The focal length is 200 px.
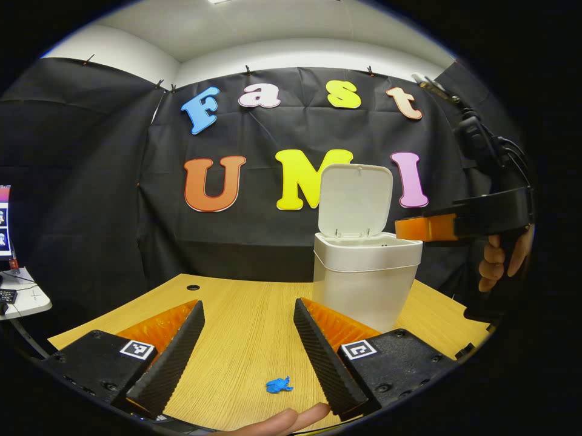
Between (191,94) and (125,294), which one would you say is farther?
(191,94)

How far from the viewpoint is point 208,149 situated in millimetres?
873

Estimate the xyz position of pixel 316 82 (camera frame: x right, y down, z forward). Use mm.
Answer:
(209, -934, 909)

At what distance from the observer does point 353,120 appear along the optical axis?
2.929 ft

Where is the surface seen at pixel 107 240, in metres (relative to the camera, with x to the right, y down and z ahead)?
(-0.906, 0.124, 0.640)

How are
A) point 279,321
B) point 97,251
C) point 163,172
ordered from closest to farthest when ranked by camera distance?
point 279,321 < point 97,251 < point 163,172

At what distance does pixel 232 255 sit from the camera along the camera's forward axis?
2.399 ft

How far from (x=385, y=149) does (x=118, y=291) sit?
167.1 cm

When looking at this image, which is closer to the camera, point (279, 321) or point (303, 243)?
point (279, 321)

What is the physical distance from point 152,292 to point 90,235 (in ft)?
1.761

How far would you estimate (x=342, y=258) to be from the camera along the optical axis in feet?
0.878

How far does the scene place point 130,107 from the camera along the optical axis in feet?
2.239

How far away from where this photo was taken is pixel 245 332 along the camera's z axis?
35.7 centimetres

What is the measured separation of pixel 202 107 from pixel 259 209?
0.791m

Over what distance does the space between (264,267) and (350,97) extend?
1119mm

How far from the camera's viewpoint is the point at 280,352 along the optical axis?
0.297 metres

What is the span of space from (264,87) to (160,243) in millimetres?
1162

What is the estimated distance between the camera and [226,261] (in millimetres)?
732

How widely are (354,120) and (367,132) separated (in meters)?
0.100

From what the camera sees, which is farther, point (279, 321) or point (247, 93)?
point (247, 93)

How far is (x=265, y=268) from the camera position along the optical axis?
28.55 inches

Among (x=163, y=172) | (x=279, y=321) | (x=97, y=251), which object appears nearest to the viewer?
(x=279, y=321)

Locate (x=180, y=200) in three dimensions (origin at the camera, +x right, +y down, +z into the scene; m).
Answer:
(-0.541, -0.102, 0.845)
